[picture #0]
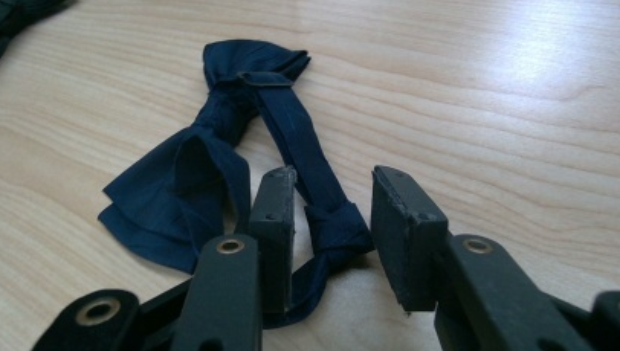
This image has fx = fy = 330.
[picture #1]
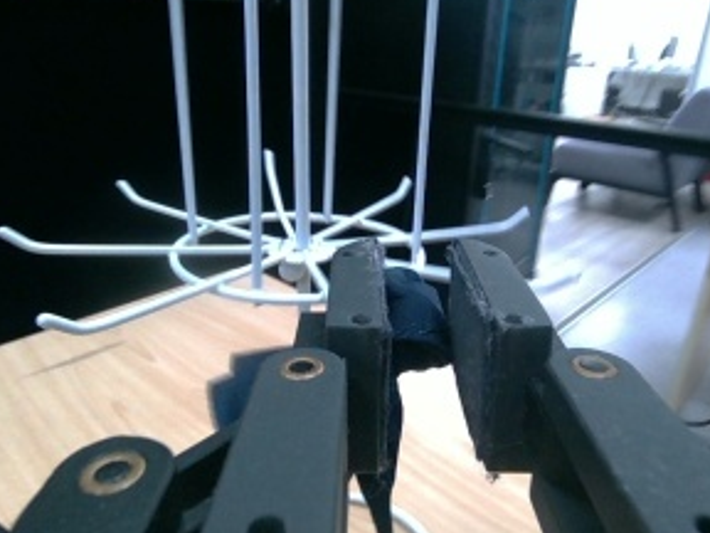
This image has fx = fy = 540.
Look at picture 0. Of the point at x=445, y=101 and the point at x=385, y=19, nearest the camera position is the point at x=445, y=101.
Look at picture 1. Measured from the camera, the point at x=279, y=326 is 562 mm away.
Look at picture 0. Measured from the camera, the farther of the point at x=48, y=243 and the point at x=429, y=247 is the point at x=48, y=243.
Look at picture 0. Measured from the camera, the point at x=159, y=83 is 177 mm away.
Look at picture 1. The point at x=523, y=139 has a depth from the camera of 1569 mm.
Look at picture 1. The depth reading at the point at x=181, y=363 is 497 mm.
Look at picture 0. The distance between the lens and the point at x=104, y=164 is 150 mm.
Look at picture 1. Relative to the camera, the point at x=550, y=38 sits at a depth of 1598 mm.
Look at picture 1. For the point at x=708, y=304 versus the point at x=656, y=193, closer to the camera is the point at x=708, y=304.
